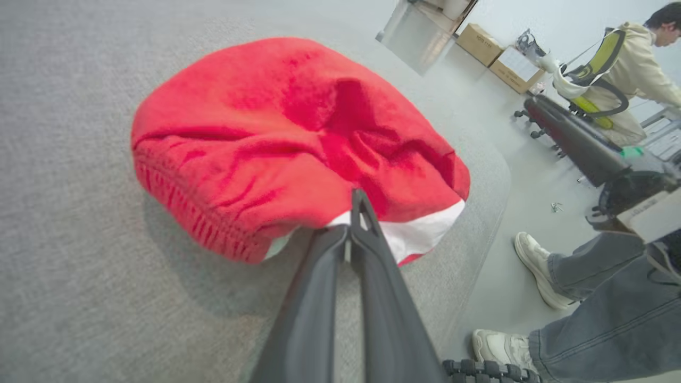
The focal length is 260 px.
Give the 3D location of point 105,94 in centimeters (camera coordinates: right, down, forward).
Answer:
(-14.8, -5.6, 15.8)

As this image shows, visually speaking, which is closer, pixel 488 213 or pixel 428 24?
pixel 488 213

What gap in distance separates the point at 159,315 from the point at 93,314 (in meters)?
0.024

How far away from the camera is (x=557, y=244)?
1.169 metres

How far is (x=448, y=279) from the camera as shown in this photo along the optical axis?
231 mm

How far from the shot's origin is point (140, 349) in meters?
0.101

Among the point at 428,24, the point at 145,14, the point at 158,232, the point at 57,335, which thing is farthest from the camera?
the point at 428,24

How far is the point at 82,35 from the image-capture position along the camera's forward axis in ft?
0.595

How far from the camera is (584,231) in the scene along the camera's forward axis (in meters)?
1.393

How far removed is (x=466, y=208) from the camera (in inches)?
11.97

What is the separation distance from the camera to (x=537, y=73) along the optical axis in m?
2.984

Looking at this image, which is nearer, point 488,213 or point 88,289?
point 88,289

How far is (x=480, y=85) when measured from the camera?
2.566m

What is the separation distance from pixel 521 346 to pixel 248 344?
0.694m

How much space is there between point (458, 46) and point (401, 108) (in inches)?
159.39

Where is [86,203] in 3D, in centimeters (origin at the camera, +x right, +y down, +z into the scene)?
(-12.1, 1.0, 12.0)

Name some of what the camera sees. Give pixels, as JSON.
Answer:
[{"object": "garment", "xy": [266, 133]}]

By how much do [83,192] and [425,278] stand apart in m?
0.227
